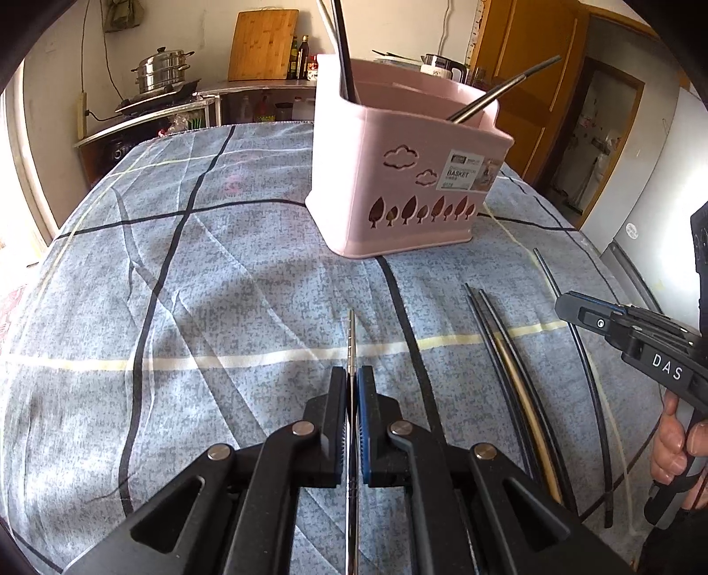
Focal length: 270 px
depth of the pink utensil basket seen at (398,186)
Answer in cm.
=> approximately 17 cm
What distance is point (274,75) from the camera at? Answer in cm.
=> approximately 96 cm
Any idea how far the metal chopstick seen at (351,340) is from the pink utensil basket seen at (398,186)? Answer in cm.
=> approximately 10 cm
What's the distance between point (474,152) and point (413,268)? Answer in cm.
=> approximately 10 cm
